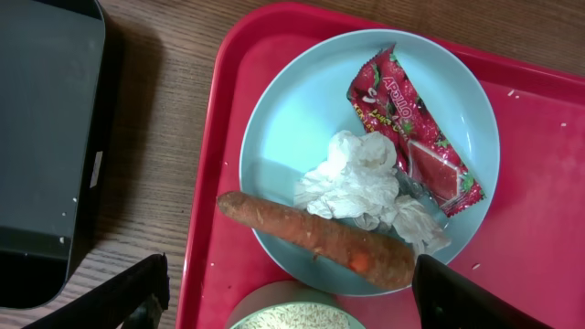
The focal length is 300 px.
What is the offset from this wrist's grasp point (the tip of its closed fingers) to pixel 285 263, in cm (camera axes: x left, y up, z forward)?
(0.4, -3.4, 11.1)

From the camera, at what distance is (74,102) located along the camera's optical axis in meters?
0.190

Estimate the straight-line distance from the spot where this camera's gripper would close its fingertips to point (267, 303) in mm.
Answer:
105

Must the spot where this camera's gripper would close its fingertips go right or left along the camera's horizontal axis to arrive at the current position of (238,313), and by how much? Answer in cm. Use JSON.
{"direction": "left", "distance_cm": 3.5}

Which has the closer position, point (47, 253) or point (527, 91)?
point (47, 253)

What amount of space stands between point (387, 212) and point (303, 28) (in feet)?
0.433

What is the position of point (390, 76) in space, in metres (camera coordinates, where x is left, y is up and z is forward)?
(-0.066, 0.060, 0.200)

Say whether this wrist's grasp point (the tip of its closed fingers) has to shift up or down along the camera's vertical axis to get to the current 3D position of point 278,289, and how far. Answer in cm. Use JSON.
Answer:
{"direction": "down", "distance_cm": 5.3}

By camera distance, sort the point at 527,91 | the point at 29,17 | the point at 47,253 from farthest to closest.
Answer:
the point at 527,91 > the point at 47,253 > the point at 29,17

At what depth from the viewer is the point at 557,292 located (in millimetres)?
263

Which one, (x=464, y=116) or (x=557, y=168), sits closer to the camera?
(x=464, y=116)

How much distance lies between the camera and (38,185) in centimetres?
19.6

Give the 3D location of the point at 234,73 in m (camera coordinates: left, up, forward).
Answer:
(0.038, 0.061, 0.195)

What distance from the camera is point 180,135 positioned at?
0.204 meters

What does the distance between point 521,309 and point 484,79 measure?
0.206 m

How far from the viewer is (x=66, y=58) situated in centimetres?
18.5

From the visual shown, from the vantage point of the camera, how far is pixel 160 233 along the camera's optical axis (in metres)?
0.213

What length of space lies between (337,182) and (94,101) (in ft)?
0.480

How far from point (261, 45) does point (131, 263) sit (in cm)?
18.1

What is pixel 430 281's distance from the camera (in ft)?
0.278

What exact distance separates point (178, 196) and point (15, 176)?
104mm

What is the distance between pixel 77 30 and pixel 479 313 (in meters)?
0.241

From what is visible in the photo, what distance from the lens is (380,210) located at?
192 mm

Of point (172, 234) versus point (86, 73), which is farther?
point (172, 234)

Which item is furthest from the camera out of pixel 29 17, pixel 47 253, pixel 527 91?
pixel 527 91

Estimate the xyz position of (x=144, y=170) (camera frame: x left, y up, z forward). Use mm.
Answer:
(102, -3, 204)

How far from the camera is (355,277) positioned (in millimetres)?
221
